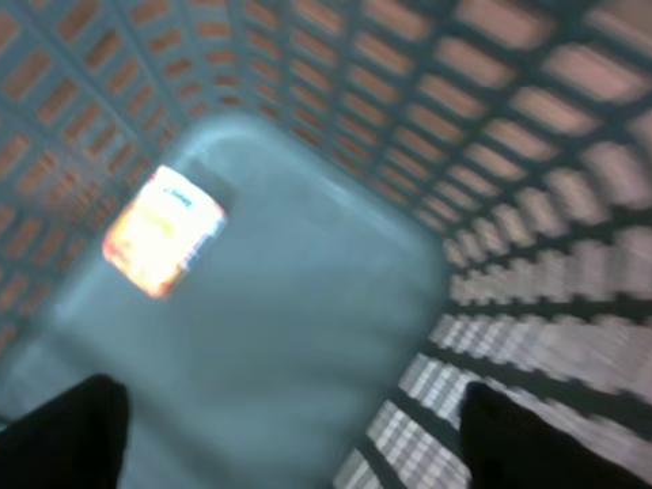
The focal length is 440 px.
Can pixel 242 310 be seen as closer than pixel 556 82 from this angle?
No

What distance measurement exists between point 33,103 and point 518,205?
24.7cm

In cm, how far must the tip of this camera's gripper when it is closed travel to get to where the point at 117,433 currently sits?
3.8

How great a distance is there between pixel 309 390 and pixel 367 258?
3.92 inches

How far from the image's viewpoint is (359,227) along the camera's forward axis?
323 millimetres

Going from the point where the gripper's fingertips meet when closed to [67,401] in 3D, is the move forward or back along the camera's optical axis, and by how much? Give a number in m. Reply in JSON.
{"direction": "back", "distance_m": 0.020}

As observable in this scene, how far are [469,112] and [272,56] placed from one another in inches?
4.88

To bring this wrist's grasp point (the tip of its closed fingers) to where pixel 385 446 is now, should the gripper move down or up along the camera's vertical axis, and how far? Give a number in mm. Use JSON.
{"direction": "down", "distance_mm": 81}

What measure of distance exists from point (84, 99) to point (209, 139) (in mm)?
112

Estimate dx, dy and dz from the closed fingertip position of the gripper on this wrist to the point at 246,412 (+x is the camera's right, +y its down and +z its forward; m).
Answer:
(-0.045, 0.079, 0.199)

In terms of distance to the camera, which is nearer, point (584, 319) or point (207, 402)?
point (584, 319)

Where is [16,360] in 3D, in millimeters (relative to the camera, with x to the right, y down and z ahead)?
(-215, 81, 289)

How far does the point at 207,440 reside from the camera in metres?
0.289

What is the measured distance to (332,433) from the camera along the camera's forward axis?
29.3 centimetres

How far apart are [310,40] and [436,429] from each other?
0.666ft

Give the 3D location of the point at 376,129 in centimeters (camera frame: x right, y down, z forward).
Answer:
(2.9, -6.6, 25.8)

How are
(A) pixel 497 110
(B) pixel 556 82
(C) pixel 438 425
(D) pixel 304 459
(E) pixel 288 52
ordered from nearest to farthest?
(B) pixel 556 82 → (A) pixel 497 110 → (C) pixel 438 425 → (E) pixel 288 52 → (D) pixel 304 459

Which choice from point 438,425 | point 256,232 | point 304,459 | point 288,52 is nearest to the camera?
point 438,425

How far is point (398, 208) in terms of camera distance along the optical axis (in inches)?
12.61

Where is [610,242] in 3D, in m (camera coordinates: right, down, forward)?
(0.109, -0.001, 0.178)

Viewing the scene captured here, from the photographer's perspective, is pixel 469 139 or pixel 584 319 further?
pixel 469 139

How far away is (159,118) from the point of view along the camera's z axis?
291mm

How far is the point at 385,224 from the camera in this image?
324mm

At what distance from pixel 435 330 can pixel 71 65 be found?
0.268m

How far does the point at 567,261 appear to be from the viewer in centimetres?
20.1

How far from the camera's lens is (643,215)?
0.163 meters

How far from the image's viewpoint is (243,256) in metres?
0.315
